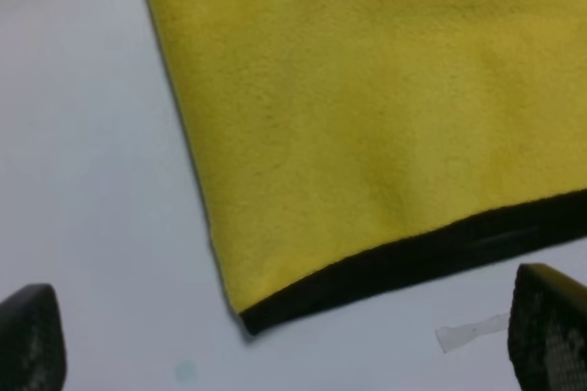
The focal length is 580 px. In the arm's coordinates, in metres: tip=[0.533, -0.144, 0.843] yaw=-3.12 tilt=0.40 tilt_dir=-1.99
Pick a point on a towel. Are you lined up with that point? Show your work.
Towel: at (381, 80)
Spot straight below the gripper: (242, 240)
Error right in the picture ≈ 0.052 m
Error up in the picture ≈ 0.058 m
Picture right, in the arm's axes = (cos(yaw), sin(yaw)) = (cos(-3.12), sin(-3.12)) = (-1.000, -0.022)
Picture up, in the arm's axes = (-sin(yaw), cos(yaw)) = (0.022, -1.000)
Move = error right × picture right + error up × picture up = 0.052 × (-1.000, -0.022) + 0.058 × (0.022, -1.000) = (-0.051, -0.059) m
Goal = tip + move = (0.533, -0.144) + (-0.051, -0.059) = (0.482, -0.203) m
Distance to move = √((-0.051)² + (-0.059)²) = 0.078 m
Lined up (within 0.02 m)? 0.078 ≥ 0.02, so no
